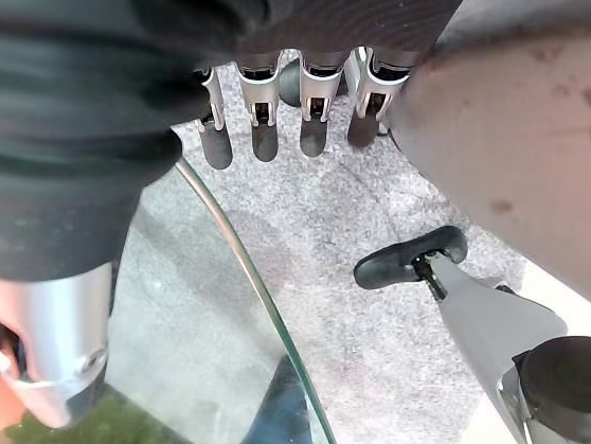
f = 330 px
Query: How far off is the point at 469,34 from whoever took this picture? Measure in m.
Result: 0.096 m.
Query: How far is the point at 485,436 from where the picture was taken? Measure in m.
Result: 0.782 m.
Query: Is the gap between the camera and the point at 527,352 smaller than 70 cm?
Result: Yes.
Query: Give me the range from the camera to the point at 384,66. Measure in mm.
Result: 102 mm.
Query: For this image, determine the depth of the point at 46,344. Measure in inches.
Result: 2.4 in.
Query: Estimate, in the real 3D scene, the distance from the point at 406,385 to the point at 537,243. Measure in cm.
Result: 76.1 cm.
